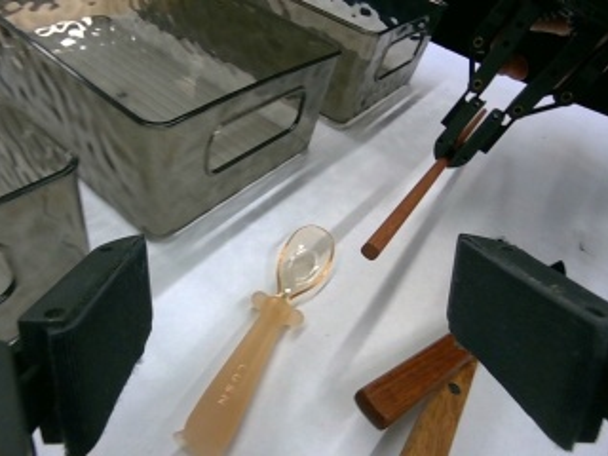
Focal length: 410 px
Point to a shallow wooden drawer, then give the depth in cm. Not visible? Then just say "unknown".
unknown
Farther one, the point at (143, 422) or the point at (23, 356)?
the point at (143, 422)
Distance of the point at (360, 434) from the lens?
17.9 cm
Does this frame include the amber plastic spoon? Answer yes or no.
yes
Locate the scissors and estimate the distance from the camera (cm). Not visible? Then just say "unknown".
unknown
